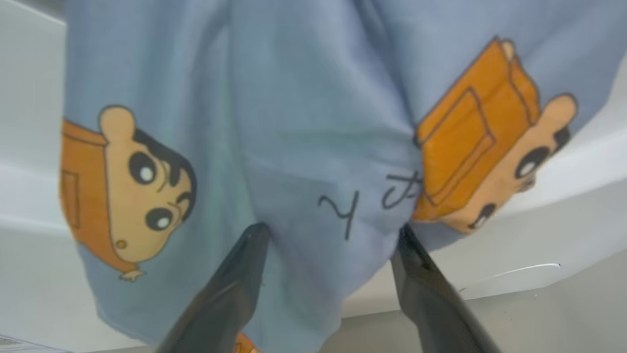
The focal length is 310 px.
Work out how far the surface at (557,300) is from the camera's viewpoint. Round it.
approx. 14in

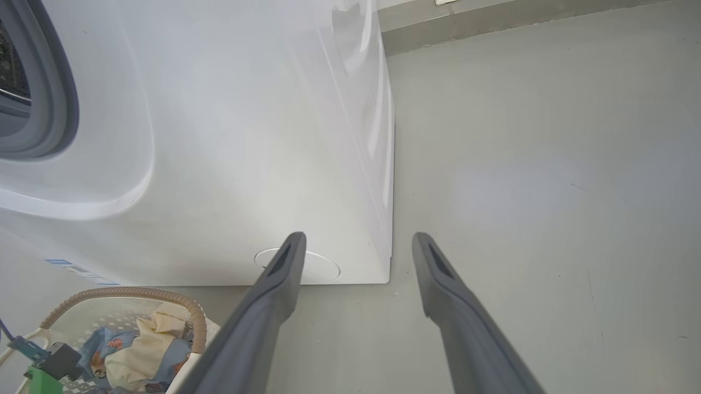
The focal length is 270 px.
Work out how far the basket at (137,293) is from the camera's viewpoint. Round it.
approx. 12in

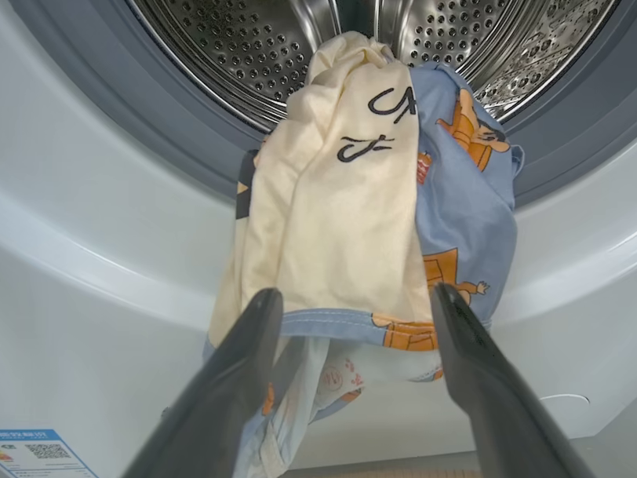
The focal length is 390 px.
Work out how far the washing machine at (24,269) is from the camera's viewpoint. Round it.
approx. 8in

